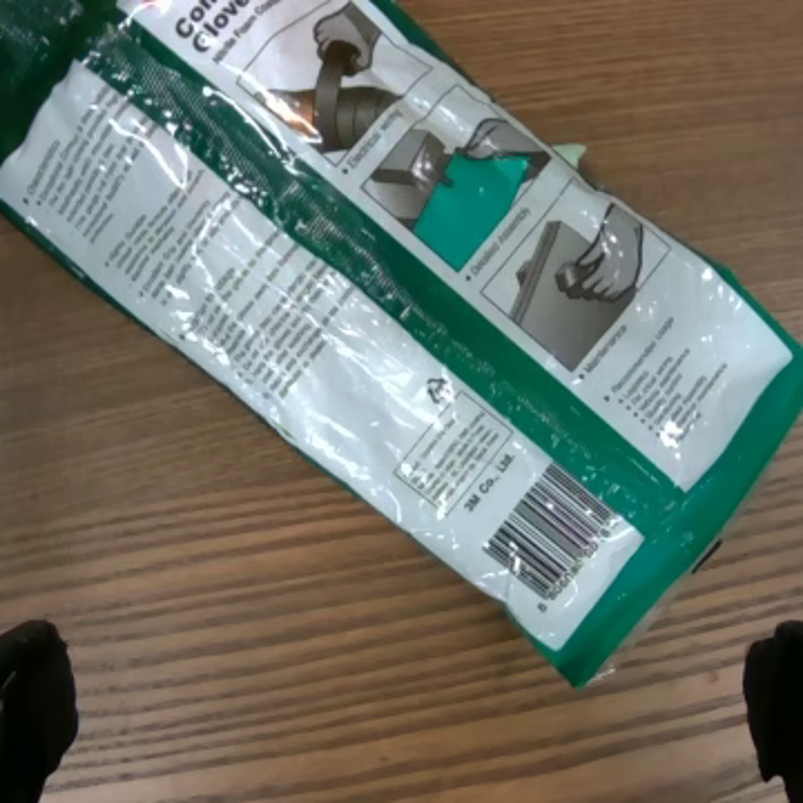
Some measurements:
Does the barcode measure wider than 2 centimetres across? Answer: Yes
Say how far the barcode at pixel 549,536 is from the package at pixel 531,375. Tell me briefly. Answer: Around 5.2 centimetres.
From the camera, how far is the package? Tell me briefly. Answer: Around 22.5 centimetres.
